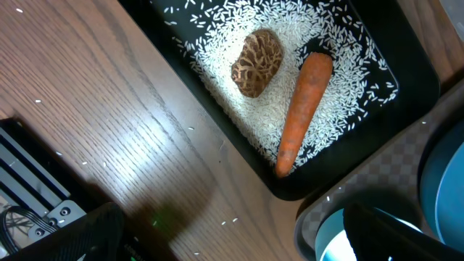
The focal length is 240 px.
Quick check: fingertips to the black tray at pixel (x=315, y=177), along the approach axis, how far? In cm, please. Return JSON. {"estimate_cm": 13.3}
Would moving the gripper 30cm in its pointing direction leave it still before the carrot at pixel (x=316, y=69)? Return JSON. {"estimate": false}
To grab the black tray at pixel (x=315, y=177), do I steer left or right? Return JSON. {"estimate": "right"}
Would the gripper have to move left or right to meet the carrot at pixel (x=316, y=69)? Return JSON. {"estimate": "right"}
